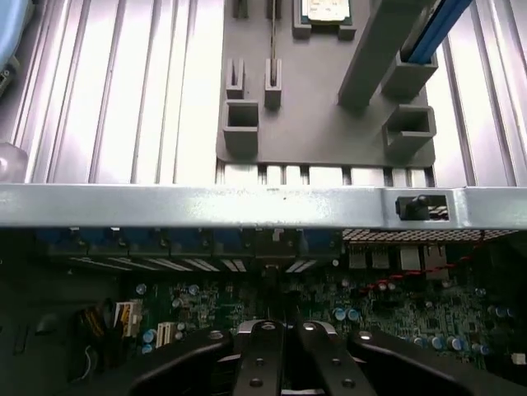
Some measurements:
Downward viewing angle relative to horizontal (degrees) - 72 deg
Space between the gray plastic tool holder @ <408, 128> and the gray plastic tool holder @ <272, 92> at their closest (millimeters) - 99 millimetres
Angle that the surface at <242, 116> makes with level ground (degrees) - 63 deg
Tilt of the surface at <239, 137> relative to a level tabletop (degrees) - 84 deg
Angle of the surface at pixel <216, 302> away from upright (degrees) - 90 deg
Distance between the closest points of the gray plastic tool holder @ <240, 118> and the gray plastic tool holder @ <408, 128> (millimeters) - 116 millimetres
